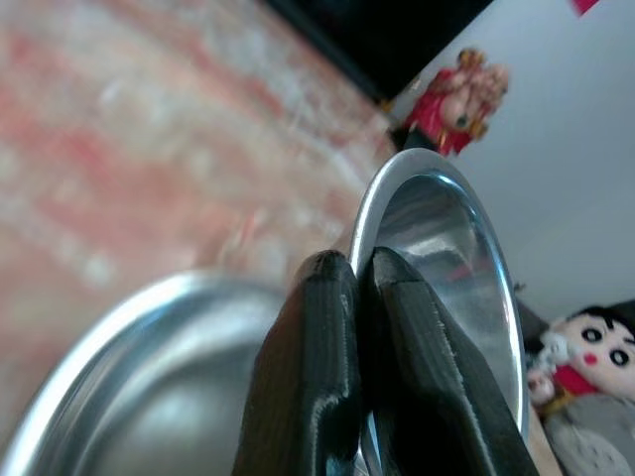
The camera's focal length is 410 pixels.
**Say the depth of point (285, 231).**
Roughly 0.319 meters.

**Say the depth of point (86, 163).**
Roughly 0.224 meters.

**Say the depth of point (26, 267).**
Roughly 0.169 meters.

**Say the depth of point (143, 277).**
Roughly 0.202 meters.

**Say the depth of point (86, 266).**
Roughly 0.187 meters.

